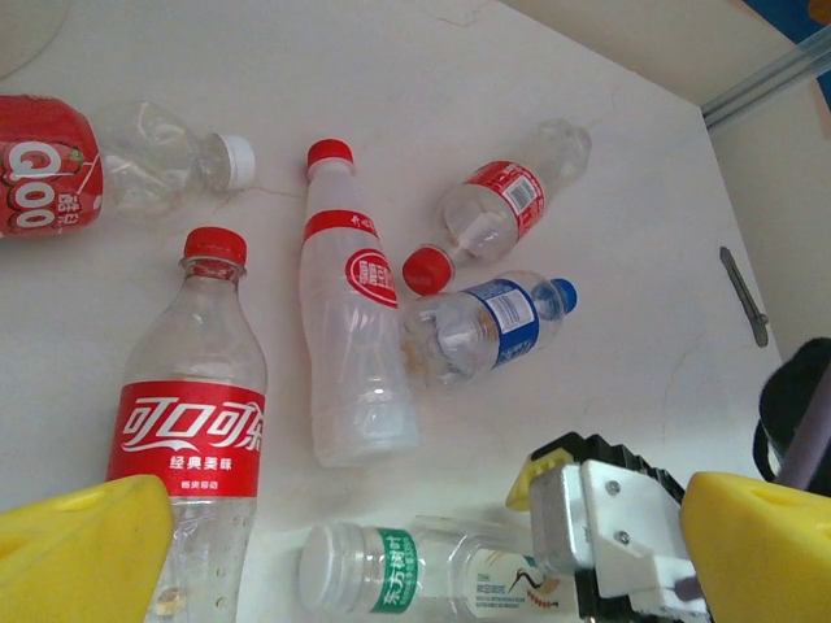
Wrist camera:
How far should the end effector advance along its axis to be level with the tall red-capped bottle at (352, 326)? 173 mm
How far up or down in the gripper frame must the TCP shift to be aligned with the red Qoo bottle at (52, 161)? up by 37 mm
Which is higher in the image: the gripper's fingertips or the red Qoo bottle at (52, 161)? the red Qoo bottle at (52, 161)
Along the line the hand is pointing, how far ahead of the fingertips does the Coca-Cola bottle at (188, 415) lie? 98 mm
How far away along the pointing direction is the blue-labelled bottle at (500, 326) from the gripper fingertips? 216 mm
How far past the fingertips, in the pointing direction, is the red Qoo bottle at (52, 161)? 145 mm
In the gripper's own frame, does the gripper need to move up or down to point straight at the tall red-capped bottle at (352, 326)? down
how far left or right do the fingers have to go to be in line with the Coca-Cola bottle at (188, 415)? left by 95 mm
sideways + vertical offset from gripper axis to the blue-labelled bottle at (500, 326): right by 50 mm and down by 76 mm
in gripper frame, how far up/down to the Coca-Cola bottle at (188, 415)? down by 56 mm
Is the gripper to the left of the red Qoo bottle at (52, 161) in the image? no
